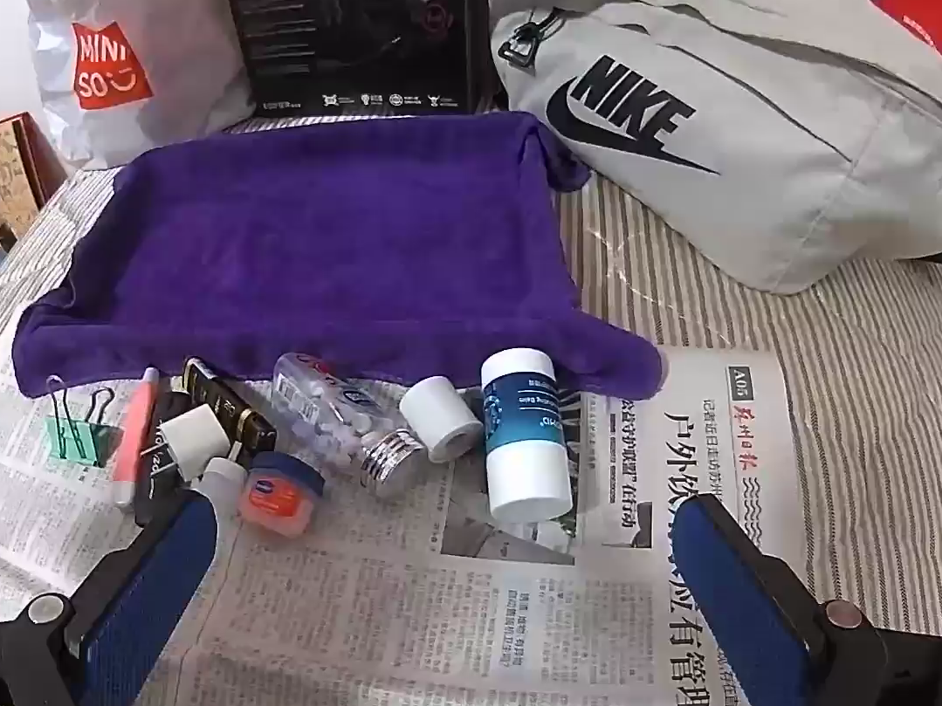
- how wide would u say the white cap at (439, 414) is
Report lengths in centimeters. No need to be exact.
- 3 cm
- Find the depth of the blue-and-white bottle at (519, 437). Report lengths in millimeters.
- 222 mm
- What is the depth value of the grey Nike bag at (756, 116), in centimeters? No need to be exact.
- 24 cm
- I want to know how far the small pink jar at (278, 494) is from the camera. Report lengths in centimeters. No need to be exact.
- 23 cm
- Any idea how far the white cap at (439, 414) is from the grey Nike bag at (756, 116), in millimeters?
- 235 mm
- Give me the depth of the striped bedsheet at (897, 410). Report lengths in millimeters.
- 243 mm
